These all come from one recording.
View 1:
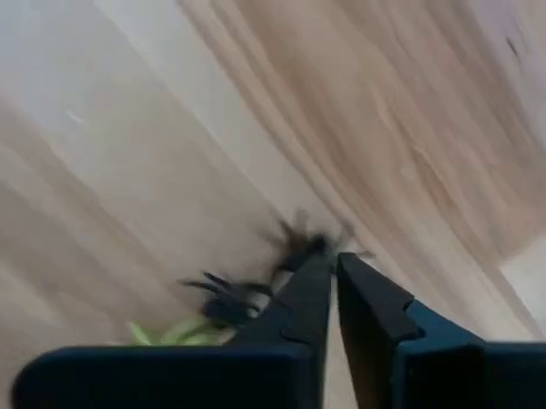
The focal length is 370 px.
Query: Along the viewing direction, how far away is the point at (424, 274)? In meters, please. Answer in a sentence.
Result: It's about 0.120 m away.
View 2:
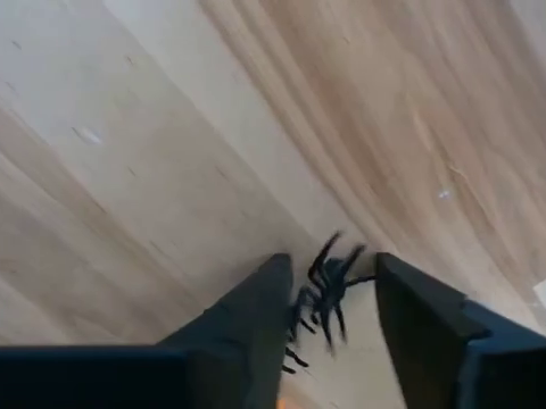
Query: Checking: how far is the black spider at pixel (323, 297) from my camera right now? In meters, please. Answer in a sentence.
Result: It's about 0.108 m away.
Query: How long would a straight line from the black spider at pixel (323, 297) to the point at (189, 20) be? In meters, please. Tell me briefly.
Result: Best guess: 0.080 m.
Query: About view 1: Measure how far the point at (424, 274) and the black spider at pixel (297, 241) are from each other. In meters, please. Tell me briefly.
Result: ~0.045 m
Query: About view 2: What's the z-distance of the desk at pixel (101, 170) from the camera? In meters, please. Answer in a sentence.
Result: It's roughly 0.091 m from the lens.
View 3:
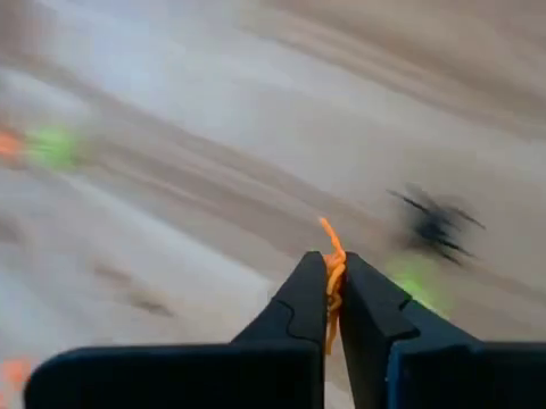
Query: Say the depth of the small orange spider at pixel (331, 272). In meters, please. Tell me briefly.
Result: 0.089 m.
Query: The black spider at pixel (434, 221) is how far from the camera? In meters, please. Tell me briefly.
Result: Looks like 0.142 m.
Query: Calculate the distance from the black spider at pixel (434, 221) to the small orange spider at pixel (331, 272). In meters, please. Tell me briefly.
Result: Straight line: 0.074 m.
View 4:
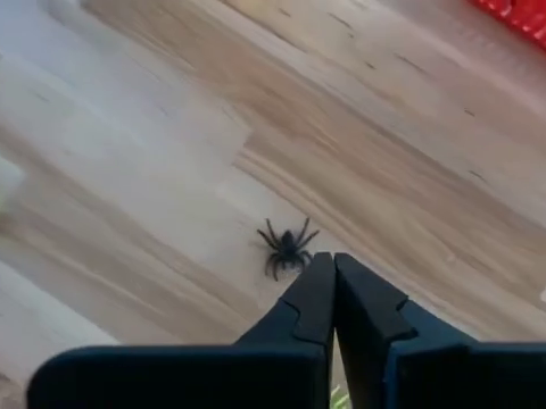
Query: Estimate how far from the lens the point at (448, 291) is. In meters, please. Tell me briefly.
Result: Looks like 0.180 m.
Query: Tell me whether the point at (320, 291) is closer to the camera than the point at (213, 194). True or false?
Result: true
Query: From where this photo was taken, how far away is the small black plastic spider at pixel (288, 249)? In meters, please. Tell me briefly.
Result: Approximately 0.187 m.
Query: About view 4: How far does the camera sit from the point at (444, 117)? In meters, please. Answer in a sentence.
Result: The depth is 0.187 m.
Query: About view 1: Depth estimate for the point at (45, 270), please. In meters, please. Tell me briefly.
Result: 0.114 m from the camera.
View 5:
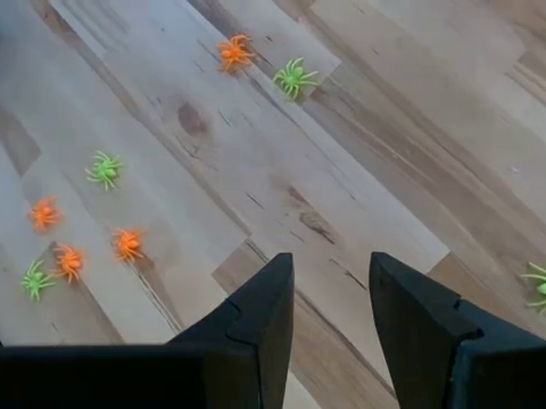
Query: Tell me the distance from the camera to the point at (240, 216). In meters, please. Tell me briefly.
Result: Somewhere near 0.273 m.
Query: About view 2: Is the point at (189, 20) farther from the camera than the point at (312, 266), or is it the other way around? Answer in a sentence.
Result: The point at (312, 266) is further away.
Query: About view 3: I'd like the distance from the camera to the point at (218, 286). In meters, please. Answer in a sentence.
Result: It's 0.195 m away.
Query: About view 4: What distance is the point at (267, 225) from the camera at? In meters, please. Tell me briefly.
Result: Roughly 0.189 m from the viewpoint.
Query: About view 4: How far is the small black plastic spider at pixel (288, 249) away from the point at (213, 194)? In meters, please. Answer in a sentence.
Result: They're about 0.048 m apart.
